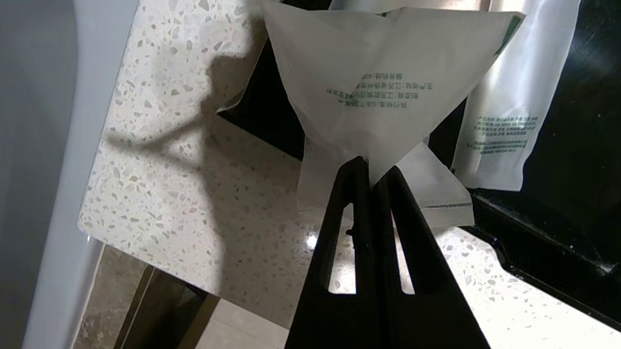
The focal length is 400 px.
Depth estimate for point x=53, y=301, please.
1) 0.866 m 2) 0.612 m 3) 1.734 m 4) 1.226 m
2) 0.612 m
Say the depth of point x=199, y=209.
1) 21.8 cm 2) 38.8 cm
1) 21.8 cm
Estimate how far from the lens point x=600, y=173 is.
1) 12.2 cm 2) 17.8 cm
2) 17.8 cm
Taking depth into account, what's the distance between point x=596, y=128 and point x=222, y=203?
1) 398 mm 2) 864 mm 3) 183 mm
3) 183 mm
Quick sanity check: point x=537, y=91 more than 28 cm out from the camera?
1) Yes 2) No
2) No
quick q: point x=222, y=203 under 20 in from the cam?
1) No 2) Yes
2) Yes
